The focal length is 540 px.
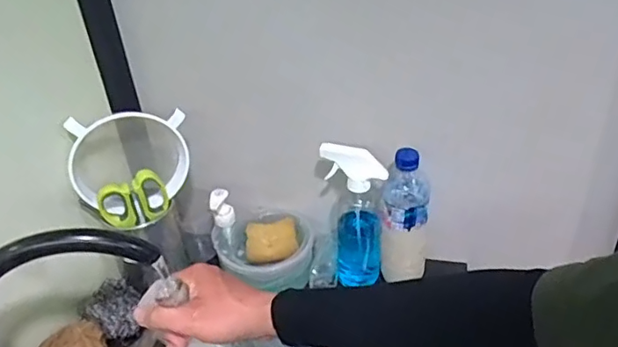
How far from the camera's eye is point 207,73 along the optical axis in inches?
32.39

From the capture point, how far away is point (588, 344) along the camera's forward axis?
0.315 m

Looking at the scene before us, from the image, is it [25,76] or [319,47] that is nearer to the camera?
[25,76]

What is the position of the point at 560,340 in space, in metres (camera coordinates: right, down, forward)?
(0.157, 0.104, 0.335)

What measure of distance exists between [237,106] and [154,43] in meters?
0.158

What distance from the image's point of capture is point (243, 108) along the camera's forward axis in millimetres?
868

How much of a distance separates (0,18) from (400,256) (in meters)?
0.619

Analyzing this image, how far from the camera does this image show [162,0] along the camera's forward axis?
2.413 feet

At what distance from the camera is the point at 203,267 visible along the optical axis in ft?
1.790

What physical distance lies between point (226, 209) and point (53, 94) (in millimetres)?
277

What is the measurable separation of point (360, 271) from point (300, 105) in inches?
10.85

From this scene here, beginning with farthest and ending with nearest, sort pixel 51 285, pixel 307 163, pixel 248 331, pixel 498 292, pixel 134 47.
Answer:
pixel 307 163 → pixel 134 47 → pixel 51 285 → pixel 248 331 → pixel 498 292

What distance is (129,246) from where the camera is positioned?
482 mm

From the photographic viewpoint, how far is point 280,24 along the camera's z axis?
788 mm

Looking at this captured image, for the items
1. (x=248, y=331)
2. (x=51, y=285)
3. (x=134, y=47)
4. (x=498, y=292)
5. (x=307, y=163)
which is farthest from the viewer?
(x=307, y=163)

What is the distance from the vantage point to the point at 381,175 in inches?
28.20

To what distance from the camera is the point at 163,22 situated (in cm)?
75.6

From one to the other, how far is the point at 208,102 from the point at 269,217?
200mm

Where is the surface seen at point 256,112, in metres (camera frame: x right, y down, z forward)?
(-0.083, -0.098, 0.868)

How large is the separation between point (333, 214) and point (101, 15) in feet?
1.432

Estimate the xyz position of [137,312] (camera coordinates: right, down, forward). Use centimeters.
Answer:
(-16.2, 13.2, 52.4)

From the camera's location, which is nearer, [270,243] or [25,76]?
[25,76]
